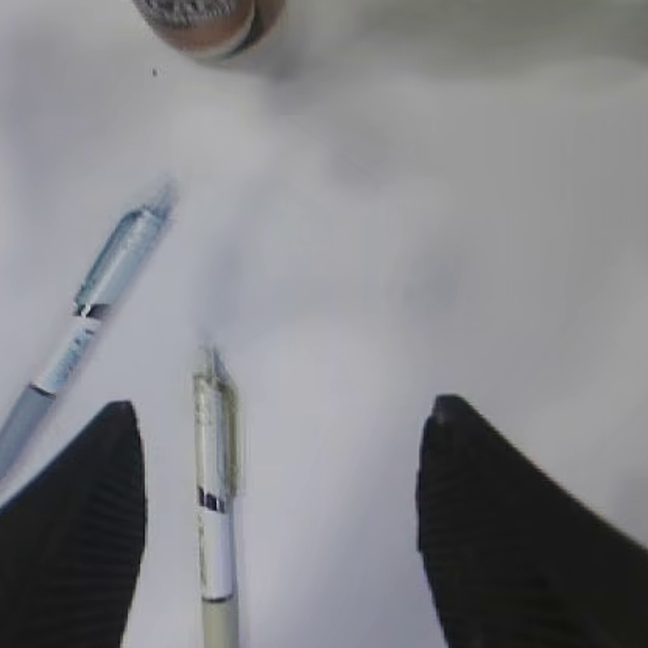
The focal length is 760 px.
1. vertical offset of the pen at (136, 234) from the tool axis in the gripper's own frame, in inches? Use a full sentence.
In the end effector's frame, the vertical correction needed to align with the pen at (136, 234) is 1.8 inches down.
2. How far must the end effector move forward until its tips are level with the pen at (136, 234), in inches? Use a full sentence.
The approach-axis offset between the TCP and the pen at (136, 234) is 7.4 inches.
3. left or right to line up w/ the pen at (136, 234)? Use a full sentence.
The side of the gripper that the pen at (136, 234) is on is the left.
